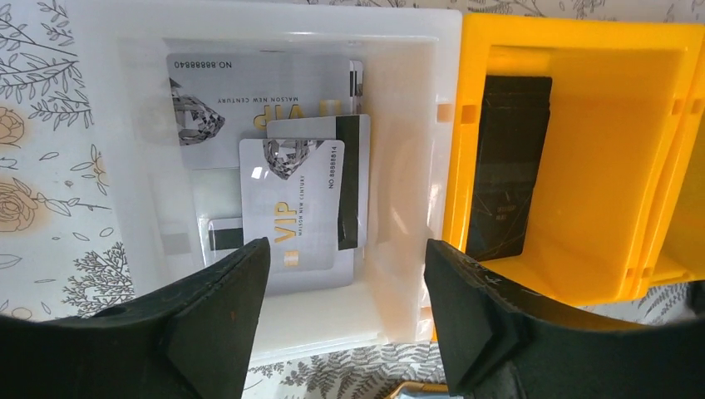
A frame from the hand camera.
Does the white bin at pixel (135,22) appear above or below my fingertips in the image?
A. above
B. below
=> A. above
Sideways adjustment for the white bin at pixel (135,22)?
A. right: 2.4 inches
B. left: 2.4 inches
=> B. left: 2.4 inches
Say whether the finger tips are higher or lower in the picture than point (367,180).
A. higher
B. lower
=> B. lower
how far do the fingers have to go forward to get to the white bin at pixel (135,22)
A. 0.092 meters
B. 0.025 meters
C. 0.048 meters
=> B. 0.025 meters
